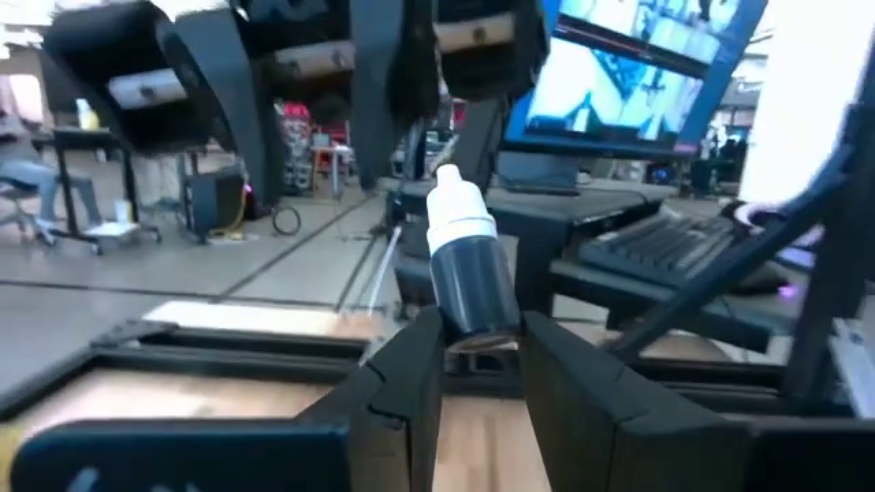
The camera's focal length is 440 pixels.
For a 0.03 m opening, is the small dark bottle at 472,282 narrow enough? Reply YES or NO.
YES.
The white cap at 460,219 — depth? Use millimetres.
Approximately 106 mm.
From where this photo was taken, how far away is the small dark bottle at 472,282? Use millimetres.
Approximately 99 mm.
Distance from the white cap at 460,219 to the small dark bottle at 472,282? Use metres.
Approximately 0.016 m.
